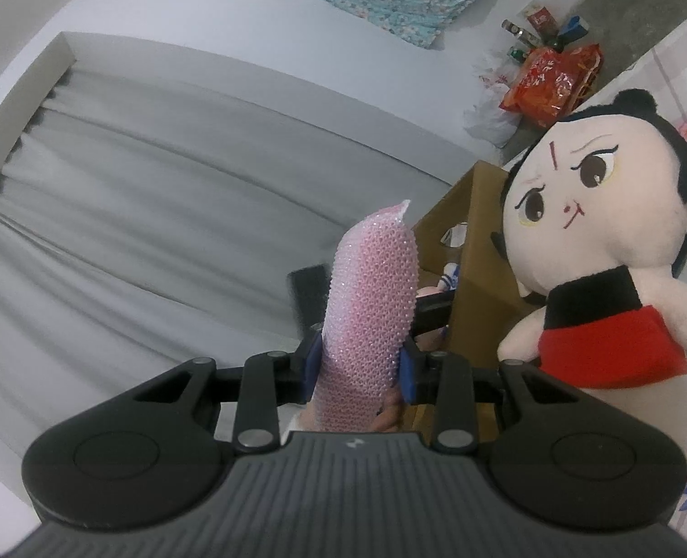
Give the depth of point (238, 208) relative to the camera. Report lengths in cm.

~129.2 cm

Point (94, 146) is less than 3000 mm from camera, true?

Yes

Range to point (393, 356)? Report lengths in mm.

~121 mm

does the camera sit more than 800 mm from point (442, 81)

Yes

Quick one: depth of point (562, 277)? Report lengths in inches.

~7.6 in

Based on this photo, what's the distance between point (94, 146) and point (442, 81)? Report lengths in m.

~1.646 m

